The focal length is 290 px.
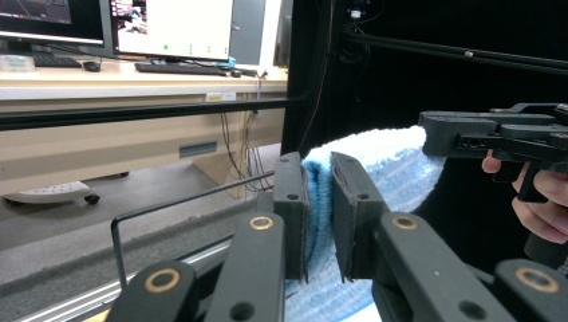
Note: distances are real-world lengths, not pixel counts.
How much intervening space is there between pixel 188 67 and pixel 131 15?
1.113 ft

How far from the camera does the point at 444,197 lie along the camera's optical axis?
46.64 inches

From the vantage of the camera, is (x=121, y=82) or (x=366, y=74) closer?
(x=121, y=82)

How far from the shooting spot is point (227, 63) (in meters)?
1.790

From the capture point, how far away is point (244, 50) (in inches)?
185.68

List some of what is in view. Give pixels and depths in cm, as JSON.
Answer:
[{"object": "blue towel", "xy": [375, 167], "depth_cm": 13.7}]

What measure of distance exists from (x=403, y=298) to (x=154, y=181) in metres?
2.013

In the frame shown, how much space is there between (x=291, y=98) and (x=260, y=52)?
3.860 metres

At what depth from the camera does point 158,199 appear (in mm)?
1713

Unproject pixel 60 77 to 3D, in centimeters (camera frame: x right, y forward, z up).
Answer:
(-82.2, 106.1, 30.9)

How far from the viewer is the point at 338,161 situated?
0.099 meters

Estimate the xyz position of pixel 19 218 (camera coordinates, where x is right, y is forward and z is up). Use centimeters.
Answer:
(-128.9, 140.4, -27.6)

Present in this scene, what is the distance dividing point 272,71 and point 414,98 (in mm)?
954

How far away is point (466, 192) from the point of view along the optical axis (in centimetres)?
111.5

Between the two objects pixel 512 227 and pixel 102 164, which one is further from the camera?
pixel 102 164

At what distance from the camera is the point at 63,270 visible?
1177mm

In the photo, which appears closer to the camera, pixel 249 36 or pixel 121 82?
pixel 121 82

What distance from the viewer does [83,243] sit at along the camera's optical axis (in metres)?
1.317
